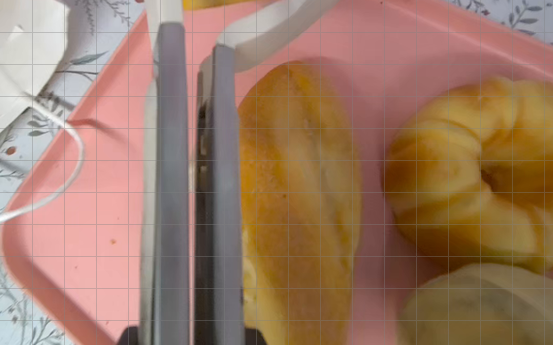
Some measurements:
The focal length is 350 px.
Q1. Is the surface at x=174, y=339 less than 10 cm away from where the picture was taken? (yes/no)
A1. yes

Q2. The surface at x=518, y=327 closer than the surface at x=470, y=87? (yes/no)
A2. yes

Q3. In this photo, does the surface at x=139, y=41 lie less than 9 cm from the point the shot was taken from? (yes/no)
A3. no

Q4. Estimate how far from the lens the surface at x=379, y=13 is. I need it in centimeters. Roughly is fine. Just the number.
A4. 24

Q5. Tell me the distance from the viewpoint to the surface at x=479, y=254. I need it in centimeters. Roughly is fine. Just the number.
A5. 18

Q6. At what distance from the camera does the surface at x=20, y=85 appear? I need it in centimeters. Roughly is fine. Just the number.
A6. 21

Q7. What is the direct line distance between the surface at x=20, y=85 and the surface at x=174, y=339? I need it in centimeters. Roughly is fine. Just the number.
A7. 23

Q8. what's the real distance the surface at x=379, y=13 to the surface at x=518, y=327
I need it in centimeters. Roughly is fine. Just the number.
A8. 17

